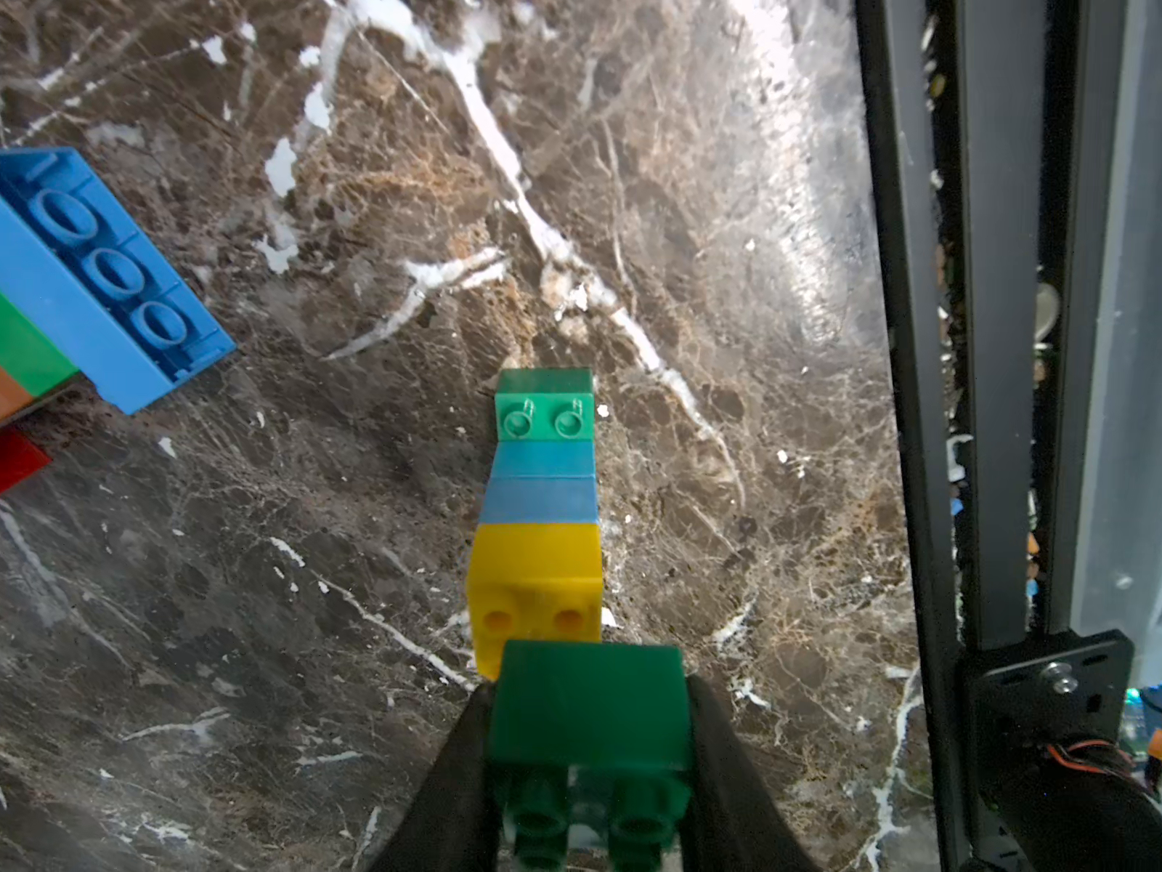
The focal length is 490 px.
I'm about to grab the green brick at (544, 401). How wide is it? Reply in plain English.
The real-world width of the green brick at (544, 401) is close to 3.1 centimeters.
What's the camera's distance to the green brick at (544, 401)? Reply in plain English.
In camera coordinates, the green brick at (544, 401) has a depth of 15.5 centimeters.
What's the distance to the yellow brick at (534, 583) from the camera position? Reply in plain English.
From the look of it, the yellow brick at (534, 583) is 11.5 centimeters from the camera.
